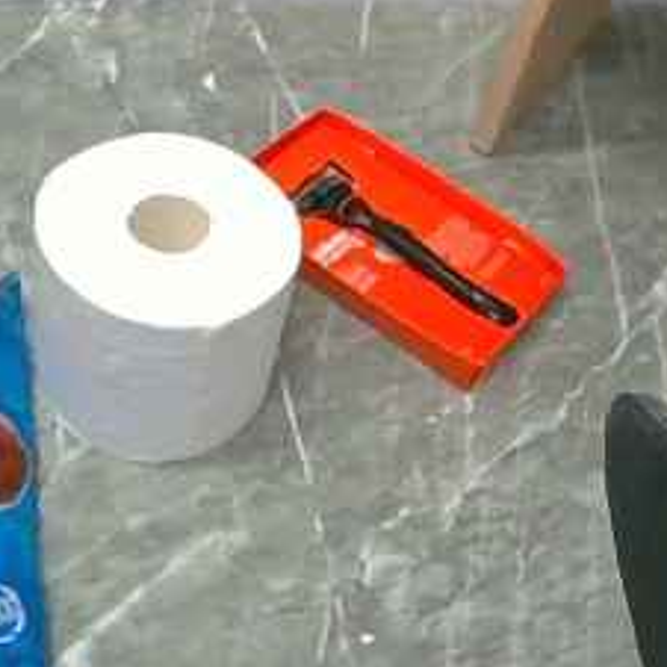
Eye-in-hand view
Panning which way, right or left, would be a mistake if you want the orange tray near (x=476, y=240) centred in the shot?
left
Should someone behind the camera, looking the same way, grab the white paper towel roll with their left or right hand if they want to reach across their body?
right
